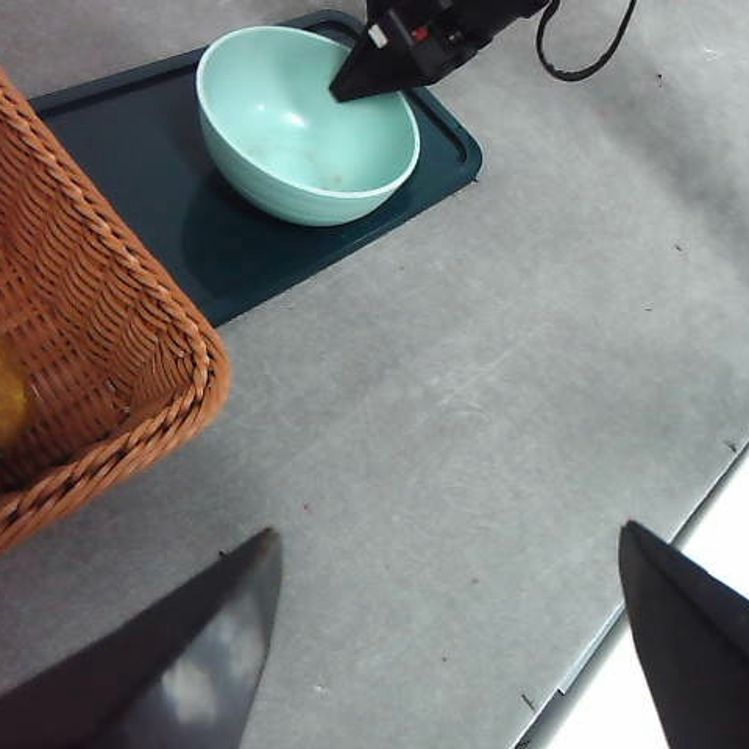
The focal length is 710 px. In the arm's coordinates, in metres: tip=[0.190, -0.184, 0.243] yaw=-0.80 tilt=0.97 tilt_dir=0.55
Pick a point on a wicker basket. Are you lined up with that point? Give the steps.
Wicker basket: pixel (127, 367)
Spot straight below the gripper: (297, 720)
Error right in the picture ≈ -0.097 m
Error up in the picture ≈ 0.136 m
Picture right, in the arm's axes = (cos(yaw), sin(yaw)) = (cos(-0.80), sin(-0.80)) = (0.697, -0.717)
Picture up, in the arm's axes = (-sin(yaw), cos(yaw)) = (0.717, 0.697)
Move = error right × picture right + error up × picture up = -0.097 × (0.697, -0.717) + 0.136 × (0.717, 0.697) = (0.030, 0.164) m
Target = tip + move = (0.190, -0.184) + (0.030, 0.164) = (0.220, -0.020) m
Distance to move = √(0.030² + 0.164²) = 0.167 m
Lined up (within 0.02 m)? 0.167 ≥ 0.02, so no
